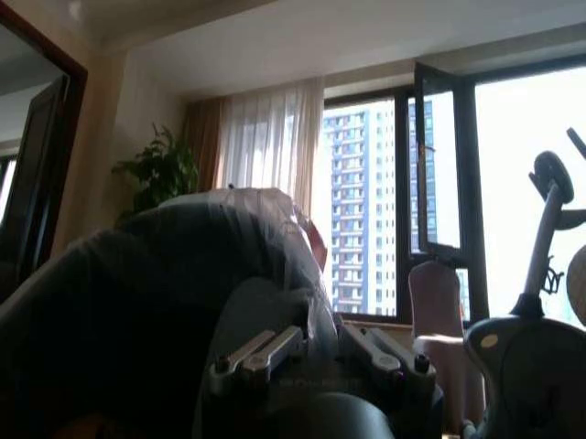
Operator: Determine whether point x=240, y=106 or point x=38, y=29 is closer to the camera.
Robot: point x=38, y=29
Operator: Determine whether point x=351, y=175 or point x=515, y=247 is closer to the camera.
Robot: point x=515, y=247
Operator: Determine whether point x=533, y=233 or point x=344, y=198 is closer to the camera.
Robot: point x=533, y=233
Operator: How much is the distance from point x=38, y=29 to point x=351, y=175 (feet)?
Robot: 9.5 feet
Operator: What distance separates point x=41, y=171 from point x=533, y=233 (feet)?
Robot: 13.7 feet
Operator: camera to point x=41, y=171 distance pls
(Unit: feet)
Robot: 8.5 feet
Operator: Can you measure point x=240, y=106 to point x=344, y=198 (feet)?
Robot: 4.8 feet
